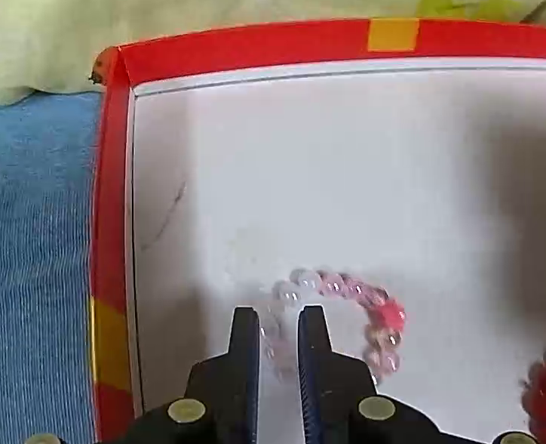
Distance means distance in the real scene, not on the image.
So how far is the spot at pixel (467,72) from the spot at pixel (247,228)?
142 millimetres
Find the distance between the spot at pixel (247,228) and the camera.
169 millimetres
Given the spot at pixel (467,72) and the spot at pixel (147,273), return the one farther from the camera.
The spot at pixel (467,72)
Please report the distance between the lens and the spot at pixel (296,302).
155 millimetres
